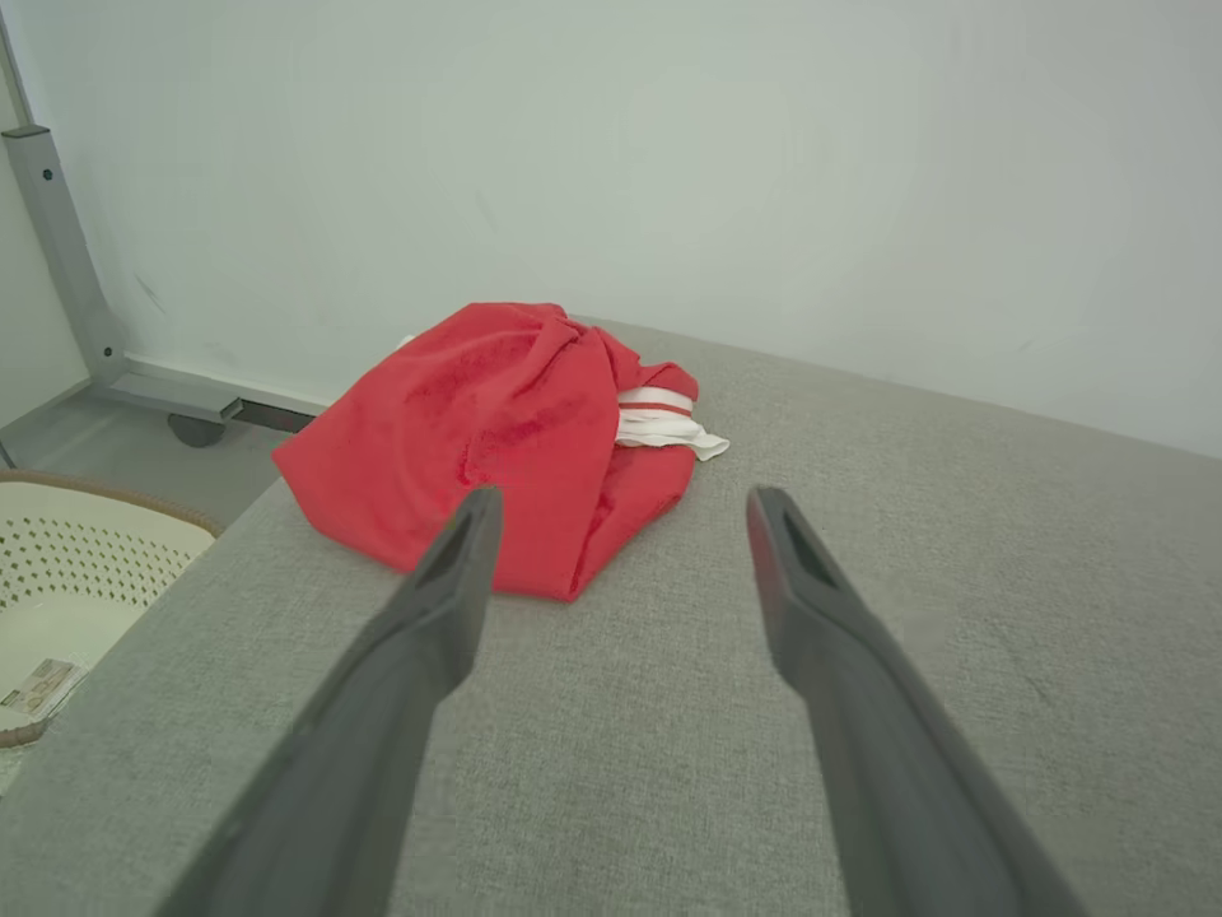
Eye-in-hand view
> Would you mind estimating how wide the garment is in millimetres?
Roughly 151 mm
